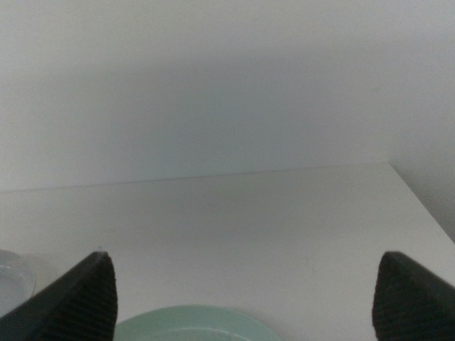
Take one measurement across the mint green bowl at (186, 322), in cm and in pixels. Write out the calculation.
True size ≈ 11.2 cm
Edges: (121, 323), (259, 323)
Size in pixels = 259 − 121 = 138 px
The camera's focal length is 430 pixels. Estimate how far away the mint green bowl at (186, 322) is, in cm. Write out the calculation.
Distance from the camera = focal length × true size / size in pixels = 430 × 11.2 / 138 = 34.9 cm
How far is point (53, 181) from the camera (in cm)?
67.7
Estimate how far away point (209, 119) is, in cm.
63.0
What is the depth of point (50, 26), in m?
0.583
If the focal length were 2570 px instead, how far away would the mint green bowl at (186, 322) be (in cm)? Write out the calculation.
Distance from the camera = focal length × true size / size in pixels = 2570 × 11.2 / 138 = 208.6 cm
